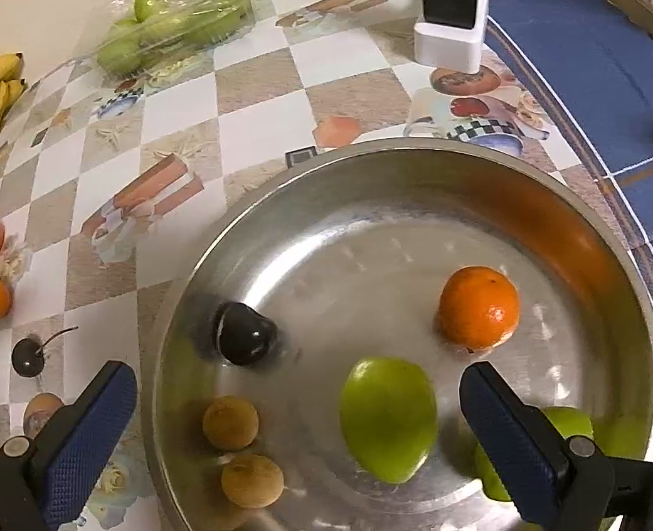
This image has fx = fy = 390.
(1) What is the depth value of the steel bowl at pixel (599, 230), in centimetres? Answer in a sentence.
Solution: The camera sees the steel bowl at pixel (599, 230) at a depth of 14.8 centimeters.
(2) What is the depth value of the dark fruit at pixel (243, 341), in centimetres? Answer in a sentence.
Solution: The camera sees the dark fruit at pixel (243, 341) at a depth of 17.3 centimeters.
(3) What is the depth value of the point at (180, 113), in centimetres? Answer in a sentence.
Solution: The camera sees the point at (180, 113) at a depth of 27.4 centimeters.
